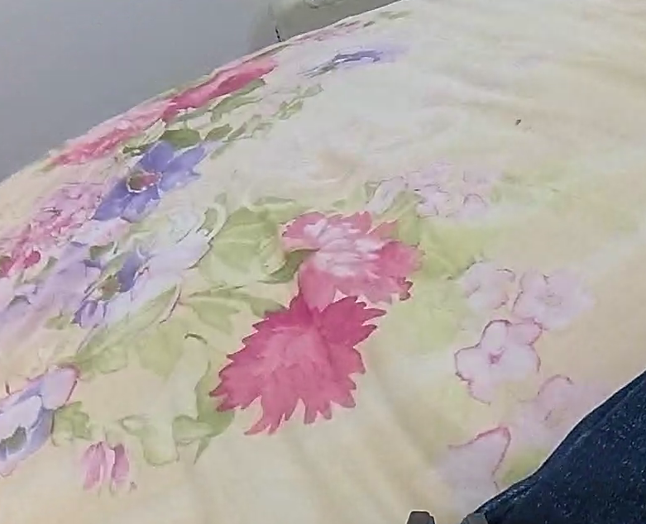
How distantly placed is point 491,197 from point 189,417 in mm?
154

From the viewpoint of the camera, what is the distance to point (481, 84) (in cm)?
37.8

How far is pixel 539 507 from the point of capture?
0.125 metres

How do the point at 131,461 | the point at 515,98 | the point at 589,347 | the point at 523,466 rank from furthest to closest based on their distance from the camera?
the point at 515,98, the point at 131,461, the point at 589,347, the point at 523,466

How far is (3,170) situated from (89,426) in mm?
1686

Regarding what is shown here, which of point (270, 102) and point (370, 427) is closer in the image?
point (370, 427)

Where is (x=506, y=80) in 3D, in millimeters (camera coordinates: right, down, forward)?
(112, -120, 373)

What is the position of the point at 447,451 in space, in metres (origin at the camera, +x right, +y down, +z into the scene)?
(0.034, 0.053, 0.164)

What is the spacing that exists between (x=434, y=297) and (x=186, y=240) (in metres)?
0.173

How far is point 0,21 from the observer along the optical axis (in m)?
1.478

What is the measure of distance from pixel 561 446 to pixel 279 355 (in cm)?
11.9

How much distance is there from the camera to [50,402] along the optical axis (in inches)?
10.87

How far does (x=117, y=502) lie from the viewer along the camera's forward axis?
204 millimetres

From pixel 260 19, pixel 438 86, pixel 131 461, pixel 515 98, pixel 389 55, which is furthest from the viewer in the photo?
pixel 260 19

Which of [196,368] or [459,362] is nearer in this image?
[459,362]

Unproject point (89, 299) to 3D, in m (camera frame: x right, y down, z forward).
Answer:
(-0.137, 0.017, 0.343)

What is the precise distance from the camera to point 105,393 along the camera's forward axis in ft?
0.856

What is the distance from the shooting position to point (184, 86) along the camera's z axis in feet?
2.338

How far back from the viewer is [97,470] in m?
0.222

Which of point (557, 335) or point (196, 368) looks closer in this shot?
point (557, 335)

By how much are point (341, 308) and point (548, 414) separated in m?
0.097

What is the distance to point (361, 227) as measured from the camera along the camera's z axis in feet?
0.913

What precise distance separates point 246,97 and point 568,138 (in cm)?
33.1
